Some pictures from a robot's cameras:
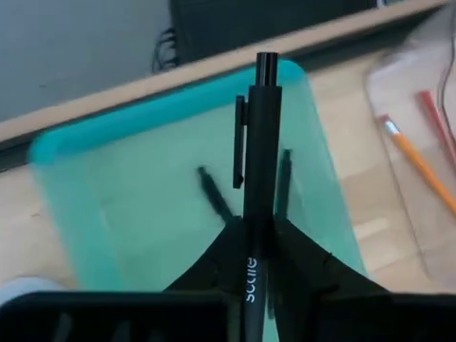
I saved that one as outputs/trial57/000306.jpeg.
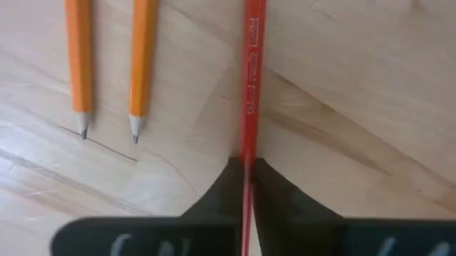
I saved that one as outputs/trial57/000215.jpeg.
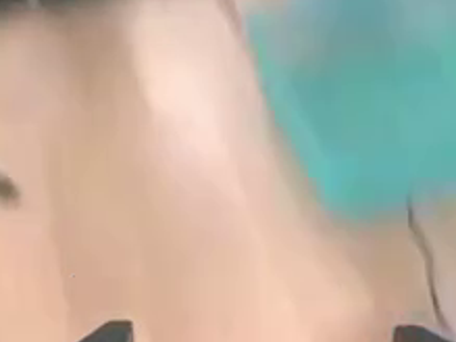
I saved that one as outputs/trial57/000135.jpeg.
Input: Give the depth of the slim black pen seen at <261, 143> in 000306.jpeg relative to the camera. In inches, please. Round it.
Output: About 4in from the camera.
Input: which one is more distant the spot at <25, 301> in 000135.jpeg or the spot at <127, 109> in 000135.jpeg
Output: the spot at <127, 109> in 000135.jpeg
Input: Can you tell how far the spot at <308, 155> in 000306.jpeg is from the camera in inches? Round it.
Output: 11in.
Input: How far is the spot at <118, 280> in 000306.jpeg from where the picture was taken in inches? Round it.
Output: Estimated at 10in.
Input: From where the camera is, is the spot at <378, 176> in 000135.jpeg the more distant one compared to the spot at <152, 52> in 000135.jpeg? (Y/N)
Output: N
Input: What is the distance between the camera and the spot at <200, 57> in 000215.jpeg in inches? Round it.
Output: About 3in.
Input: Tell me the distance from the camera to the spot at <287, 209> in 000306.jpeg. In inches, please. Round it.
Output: I'd estimate 11in.
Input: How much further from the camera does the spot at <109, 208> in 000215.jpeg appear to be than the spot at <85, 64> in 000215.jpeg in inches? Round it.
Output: My estimate is 1in.
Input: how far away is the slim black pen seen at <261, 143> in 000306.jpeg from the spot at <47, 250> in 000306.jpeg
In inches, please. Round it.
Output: 9in or so.
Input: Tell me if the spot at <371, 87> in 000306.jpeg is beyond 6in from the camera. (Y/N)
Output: Y
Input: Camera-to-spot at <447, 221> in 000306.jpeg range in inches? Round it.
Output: Depth: 12in.
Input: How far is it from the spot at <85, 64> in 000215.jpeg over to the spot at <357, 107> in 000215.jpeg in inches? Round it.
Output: My estimate is 4in.
